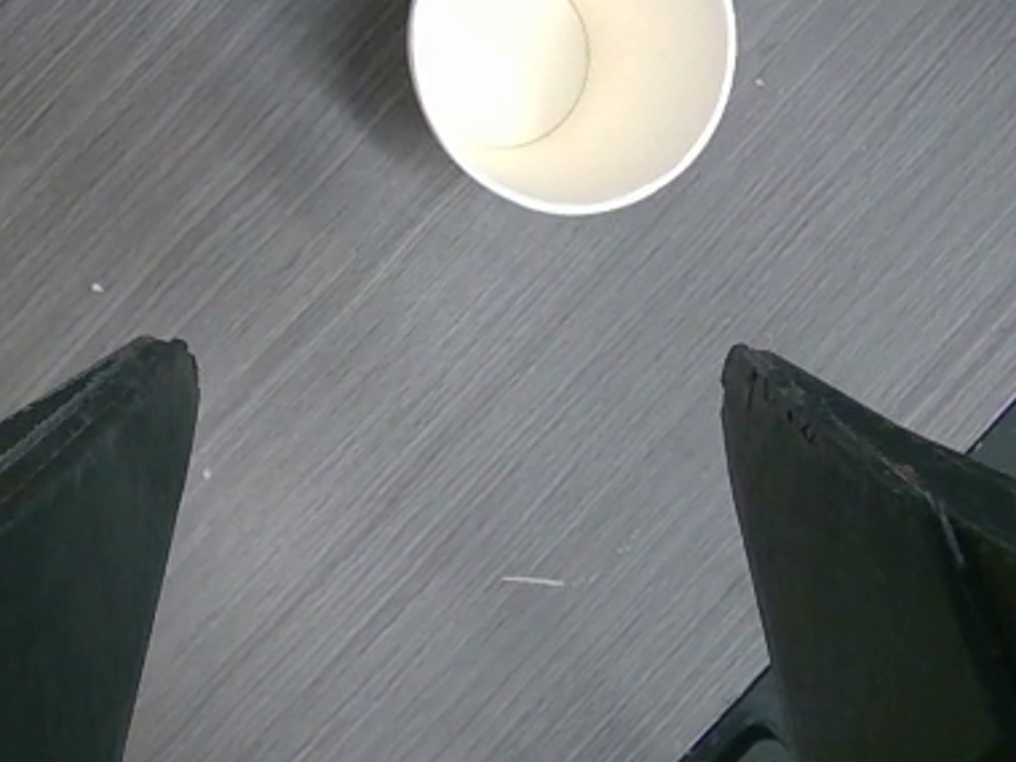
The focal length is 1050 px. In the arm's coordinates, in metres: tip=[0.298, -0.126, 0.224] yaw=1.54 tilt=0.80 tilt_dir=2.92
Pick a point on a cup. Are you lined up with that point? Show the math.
Cup: pixel (573, 25)
Where the gripper would land if lowered vertically: (342, 227)
Offset right in the picture: about 0.079 m
Offset up in the picture: about 0.068 m
Picture right, in the arm's axes = (cos(yaw), sin(yaw)) = (cos(1.54), sin(1.54)) = (0.031, 1.000)
Picture up, in the arm's axes = (-sin(yaw), cos(yaw)) = (-1.000, 0.031)
Move = offset right * picture right + offset up * picture up = 0.079 * (0.031, 1.000) + 0.068 * (-1.000, 0.031) = (-0.066, 0.081) m
Target = tip + move = (0.298, -0.126) + (-0.066, 0.081) = (0.232, -0.045) m
Length of the move = sqrt((-0.066)^2 + 0.081^2) = 0.104 m
Lined up (within 0.02 m)? 0.104 >= 0.02, so no
